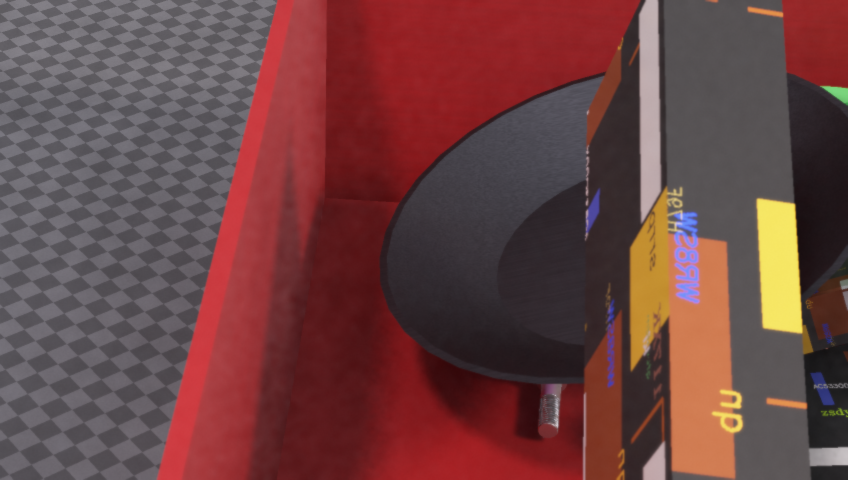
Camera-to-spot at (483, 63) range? 758 mm
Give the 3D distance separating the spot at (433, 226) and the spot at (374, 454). 90 mm
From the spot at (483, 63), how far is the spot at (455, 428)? 170 mm
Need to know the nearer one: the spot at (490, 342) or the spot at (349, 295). The spot at (490, 342)
